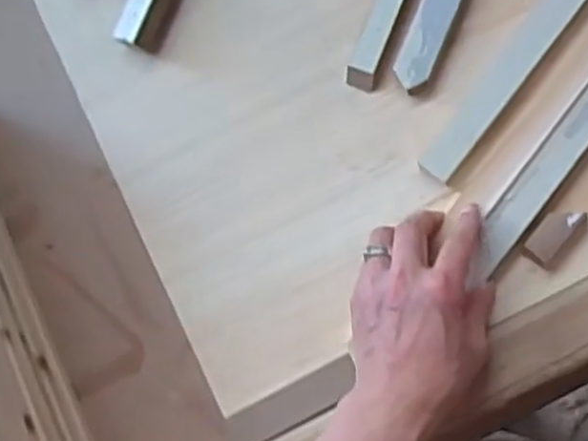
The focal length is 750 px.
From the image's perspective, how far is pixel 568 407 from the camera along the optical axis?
4.331 ft

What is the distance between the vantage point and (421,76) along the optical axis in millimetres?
590

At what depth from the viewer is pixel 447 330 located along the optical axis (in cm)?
48.0

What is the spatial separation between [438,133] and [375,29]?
99 mm

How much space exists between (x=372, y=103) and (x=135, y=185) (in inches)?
8.26

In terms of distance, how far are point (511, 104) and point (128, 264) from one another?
340 mm

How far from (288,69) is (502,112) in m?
0.178

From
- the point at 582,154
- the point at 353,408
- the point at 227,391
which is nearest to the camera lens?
the point at 353,408

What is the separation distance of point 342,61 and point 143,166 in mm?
187

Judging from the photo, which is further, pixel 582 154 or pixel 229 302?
pixel 229 302

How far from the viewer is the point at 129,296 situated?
659 millimetres

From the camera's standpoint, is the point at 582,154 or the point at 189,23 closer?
the point at 582,154

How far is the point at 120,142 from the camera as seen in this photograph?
669 mm

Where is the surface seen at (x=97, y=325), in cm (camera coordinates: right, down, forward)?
(-15.6, 8.6, 66.6)

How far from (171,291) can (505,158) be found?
290 mm

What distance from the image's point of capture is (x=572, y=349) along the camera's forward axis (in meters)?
0.512

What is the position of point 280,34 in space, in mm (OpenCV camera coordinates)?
(-8, -152, 633)

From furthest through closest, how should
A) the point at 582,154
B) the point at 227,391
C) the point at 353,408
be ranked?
the point at 227,391 → the point at 582,154 → the point at 353,408

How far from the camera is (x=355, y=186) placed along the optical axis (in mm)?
596

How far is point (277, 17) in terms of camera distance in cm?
63.8

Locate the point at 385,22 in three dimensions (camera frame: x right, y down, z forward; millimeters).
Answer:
(75, -160, 604)

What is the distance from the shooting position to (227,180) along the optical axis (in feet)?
2.088

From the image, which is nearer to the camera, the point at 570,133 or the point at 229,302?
the point at 570,133
